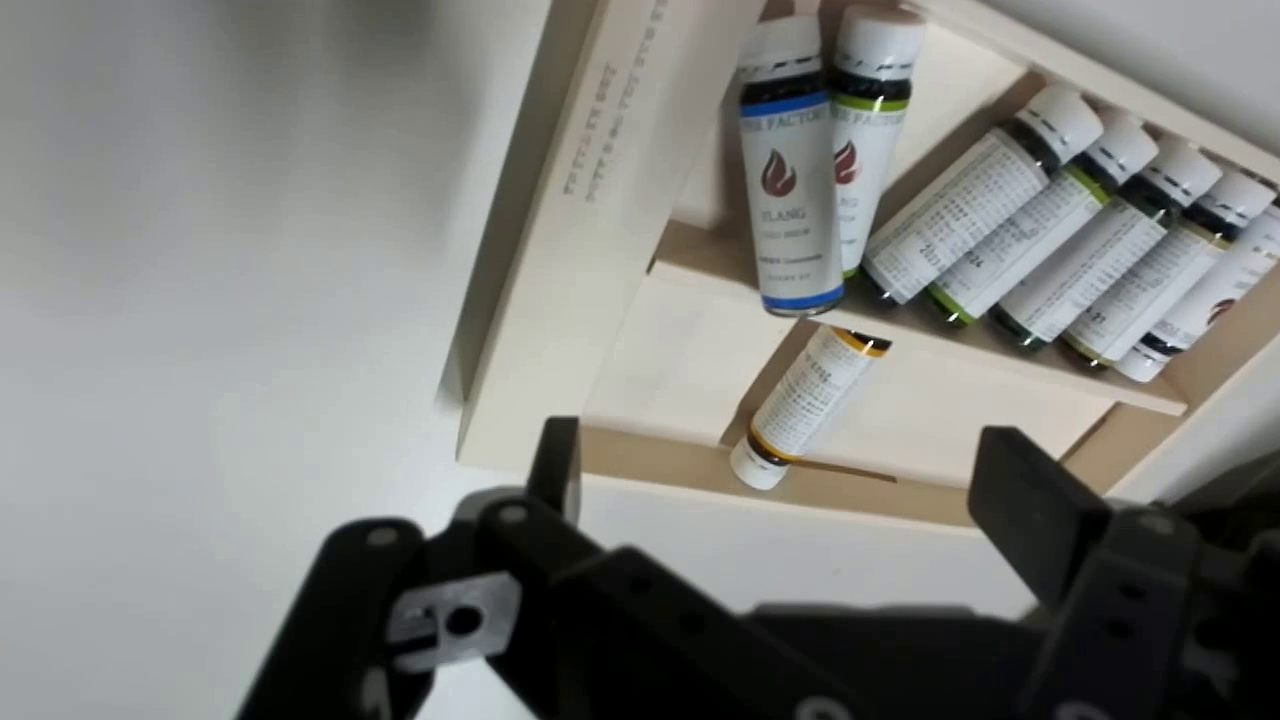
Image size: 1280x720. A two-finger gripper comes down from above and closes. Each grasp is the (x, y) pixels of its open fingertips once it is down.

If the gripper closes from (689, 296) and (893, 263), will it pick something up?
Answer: Yes

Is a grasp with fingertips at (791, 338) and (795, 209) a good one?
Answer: No

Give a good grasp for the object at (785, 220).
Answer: [[716, 295], [870, 261]]

